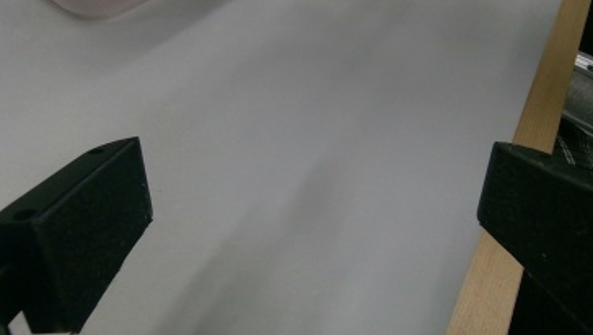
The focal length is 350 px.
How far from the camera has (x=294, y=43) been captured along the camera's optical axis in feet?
0.740

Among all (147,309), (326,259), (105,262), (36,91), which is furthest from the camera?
(36,91)

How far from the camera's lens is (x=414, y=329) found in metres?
0.142

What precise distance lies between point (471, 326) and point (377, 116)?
0.113 metres

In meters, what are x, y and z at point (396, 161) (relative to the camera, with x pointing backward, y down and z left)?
(-0.187, -0.003, -0.053)

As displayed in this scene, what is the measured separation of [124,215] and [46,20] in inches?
7.39

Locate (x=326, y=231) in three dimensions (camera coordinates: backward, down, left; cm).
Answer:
(-15.9, 2.9, -1.3)

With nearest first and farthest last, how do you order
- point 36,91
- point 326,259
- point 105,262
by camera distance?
point 105,262 → point 326,259 → point 36,91

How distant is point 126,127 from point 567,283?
0.572ft

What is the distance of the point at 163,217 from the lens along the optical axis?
0.150m

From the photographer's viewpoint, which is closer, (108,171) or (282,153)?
(108,171)

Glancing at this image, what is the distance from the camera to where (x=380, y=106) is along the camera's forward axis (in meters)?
0.208

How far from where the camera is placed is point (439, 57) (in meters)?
0.244

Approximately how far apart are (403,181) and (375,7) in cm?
15.3

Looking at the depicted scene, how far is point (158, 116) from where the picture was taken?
0.177m

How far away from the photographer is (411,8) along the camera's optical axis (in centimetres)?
27.2

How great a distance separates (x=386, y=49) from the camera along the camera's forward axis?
0.239 meters

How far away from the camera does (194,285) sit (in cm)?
13.7

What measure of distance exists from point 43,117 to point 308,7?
179 mm

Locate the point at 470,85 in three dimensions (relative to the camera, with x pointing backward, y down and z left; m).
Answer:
(-0.233, -0.054, -0.114)

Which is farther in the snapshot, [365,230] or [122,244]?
[365,230]

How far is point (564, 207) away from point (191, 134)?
150mm
